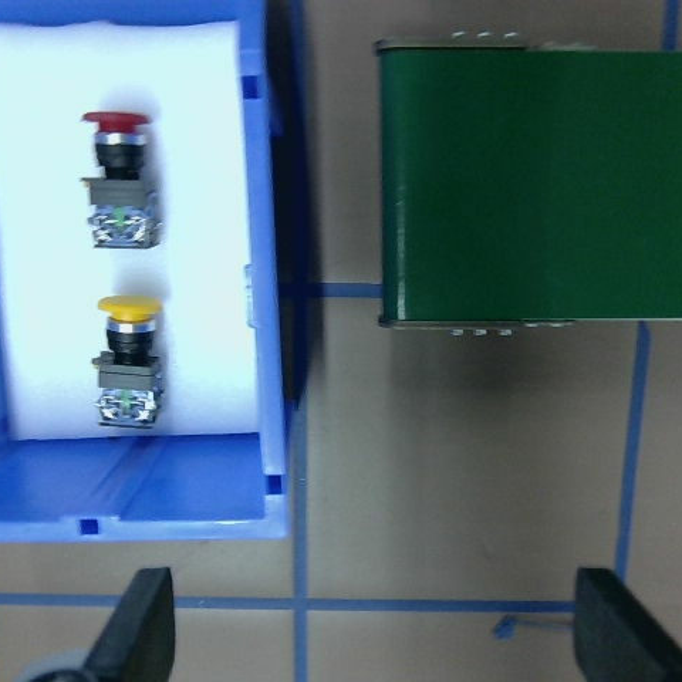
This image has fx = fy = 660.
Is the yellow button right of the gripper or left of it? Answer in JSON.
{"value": "left"}
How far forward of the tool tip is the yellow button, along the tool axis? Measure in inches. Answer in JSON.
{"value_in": 9.4}
